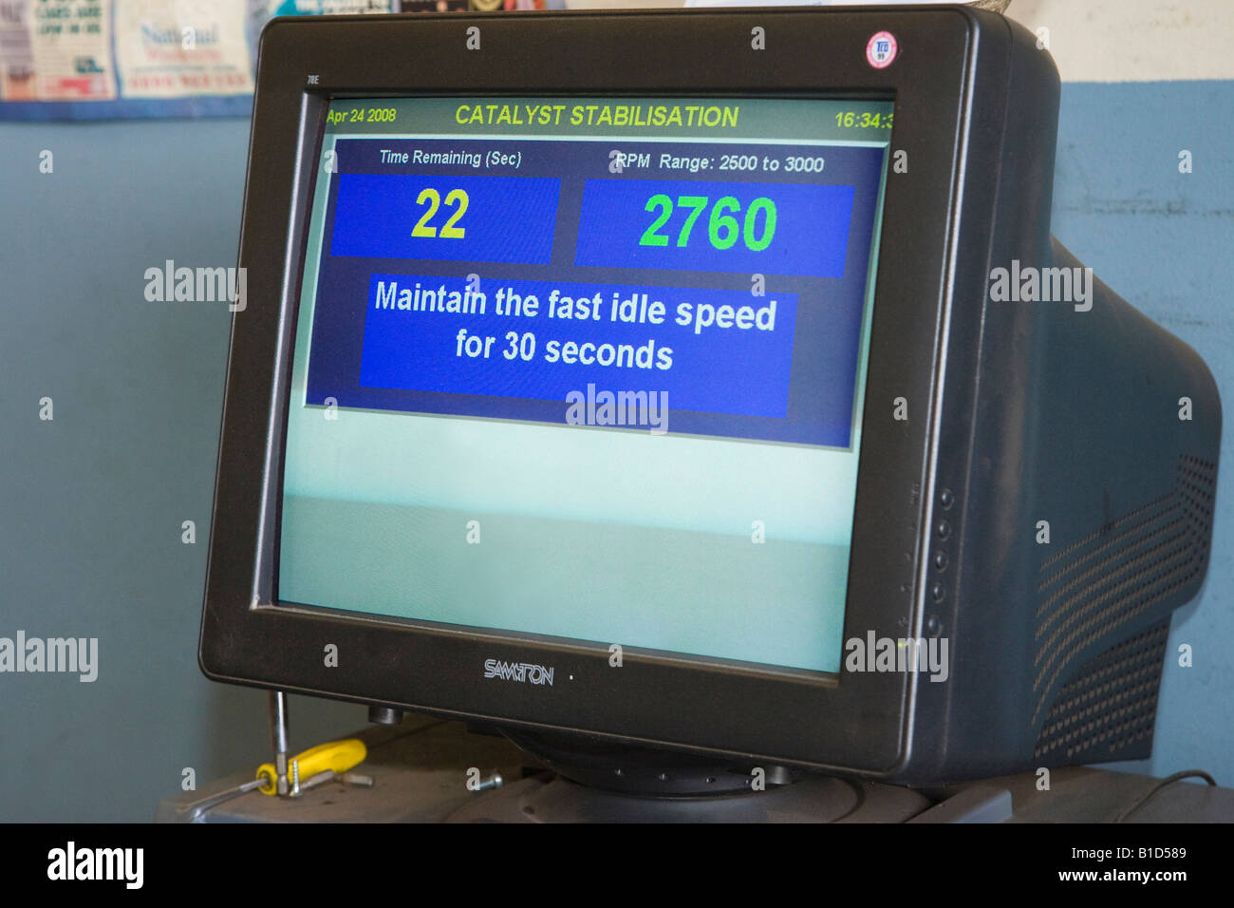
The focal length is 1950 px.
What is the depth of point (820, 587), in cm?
96.3
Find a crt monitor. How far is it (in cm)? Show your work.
Location: (696, 391)
Edges: (245, 280), (1207, 518)
Apparent span = √((1207 - 245)² + (518 - 280)²) = 991 px
True span ≈ 50.9 cm
Depth = focal length · true span / apparent span = 1950 · 50.9 / 991 = 100.2 cm
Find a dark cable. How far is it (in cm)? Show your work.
Location: (1160, 787)
Edges: (1113, 820), (1204, 771)
Apparent span = √((1204 - 1113)² + (820 - 771)²) = 103 px
True span ≈ 5.8 cm
Depth = focal length · true span / apparent span = 1950 · 5.8 / 103 = 109.8 cm
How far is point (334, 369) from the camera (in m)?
1.067
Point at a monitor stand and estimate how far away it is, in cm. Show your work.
Location: (678, 791)
Edges: (452, 813), (933, 802)
Apparent span = √((933 - 452)² + (813 - 802)²) = 481 px
True span ≈ 25.8 cm
Depth = focal length · true span / apparent span = 1950 · 25.8 / 481 = 104.6 cm
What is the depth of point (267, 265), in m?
1.074
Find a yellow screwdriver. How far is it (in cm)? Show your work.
Location: (303, 767)
Edges: (179, 814), (364, 747)
Apparent span = √((364 - 179)² + (814 - 747)²) = 197 px
True span ≈ 11.4 cm
Depth = focal length · true span / apparent span = 1950 · 11.4 / 197 = 112.8 cm
